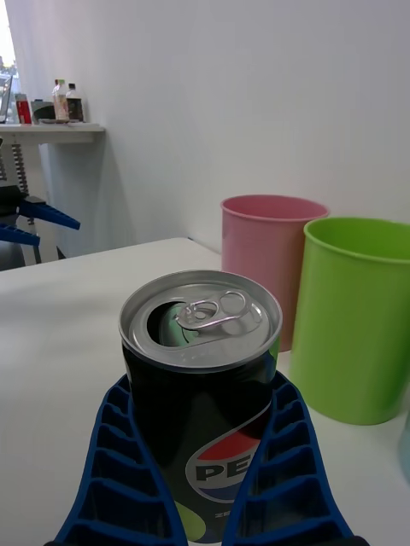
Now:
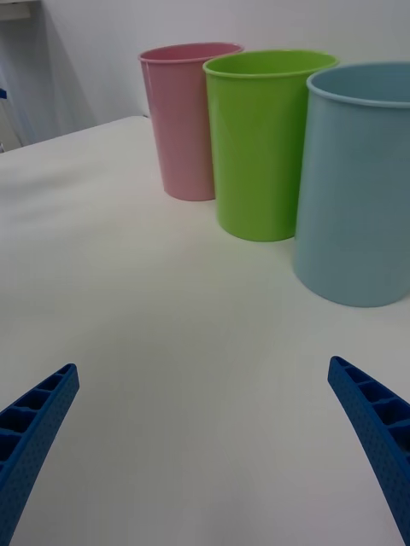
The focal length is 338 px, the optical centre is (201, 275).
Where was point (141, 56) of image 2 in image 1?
[223, 205]
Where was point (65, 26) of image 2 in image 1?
[123, 153]
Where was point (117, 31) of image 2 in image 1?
[175, 164]
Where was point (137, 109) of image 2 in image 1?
[184, 232]
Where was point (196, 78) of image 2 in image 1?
[285, 237]
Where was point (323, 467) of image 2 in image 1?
out of view
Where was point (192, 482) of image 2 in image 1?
out of view
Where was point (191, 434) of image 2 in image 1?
out of view
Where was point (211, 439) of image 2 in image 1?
out of view
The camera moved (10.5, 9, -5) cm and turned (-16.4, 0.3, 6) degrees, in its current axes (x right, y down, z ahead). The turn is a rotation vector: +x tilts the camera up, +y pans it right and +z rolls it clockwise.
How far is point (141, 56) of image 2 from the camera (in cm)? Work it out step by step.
Match in image 1: (223, 205)
Lens distortion: too large to triangulate
Depth by eye ≈ 51.9 cm
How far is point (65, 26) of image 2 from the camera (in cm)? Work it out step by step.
Match in image 1: (123, 153)
Lens distortion: too large to triangulate
Depth by eye ≈ 117.8 cm
